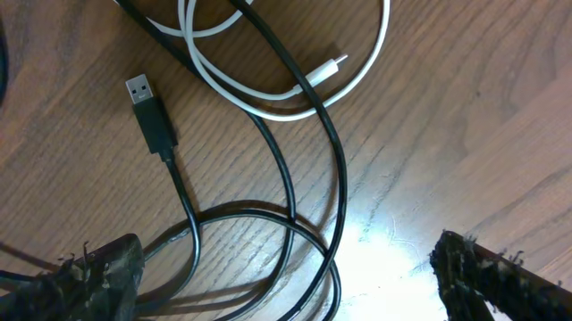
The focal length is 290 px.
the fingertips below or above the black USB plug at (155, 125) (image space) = below
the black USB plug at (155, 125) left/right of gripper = left
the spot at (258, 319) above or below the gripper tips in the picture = below
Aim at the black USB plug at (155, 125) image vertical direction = up
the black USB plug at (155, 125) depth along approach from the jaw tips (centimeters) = 7.1
